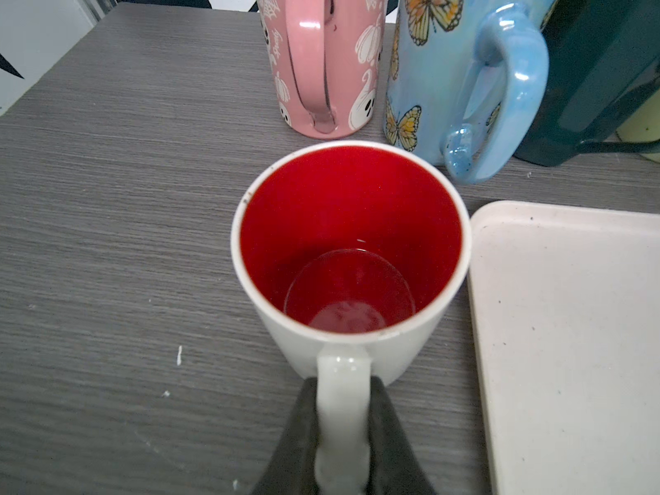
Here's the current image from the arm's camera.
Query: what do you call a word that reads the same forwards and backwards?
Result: it's called a palindrome.
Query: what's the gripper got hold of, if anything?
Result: it's at the handle of a white mug, with a dark finger on each side.
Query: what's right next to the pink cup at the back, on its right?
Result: a light blue mug with butterflies
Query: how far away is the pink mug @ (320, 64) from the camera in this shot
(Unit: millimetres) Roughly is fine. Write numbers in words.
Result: one hundred thirty-five millimetres
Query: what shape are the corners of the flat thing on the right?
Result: the corner you can see is rounded.
